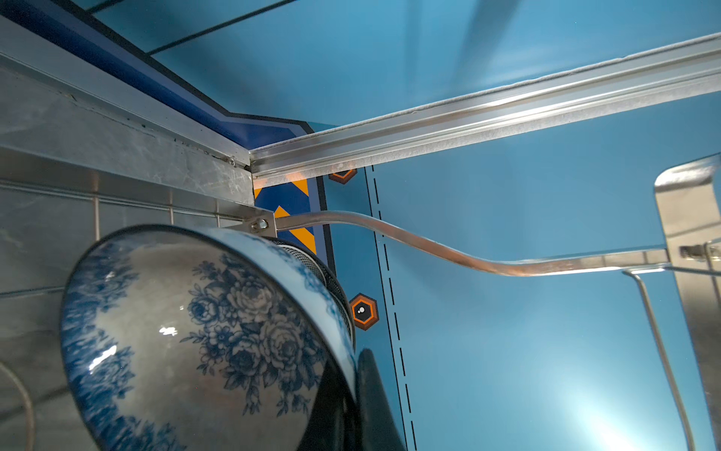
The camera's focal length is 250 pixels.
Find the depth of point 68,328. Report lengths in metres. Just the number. 0.096
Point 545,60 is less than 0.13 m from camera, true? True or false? false
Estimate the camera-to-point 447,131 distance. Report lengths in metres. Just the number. 0.323
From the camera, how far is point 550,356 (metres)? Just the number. 0.313
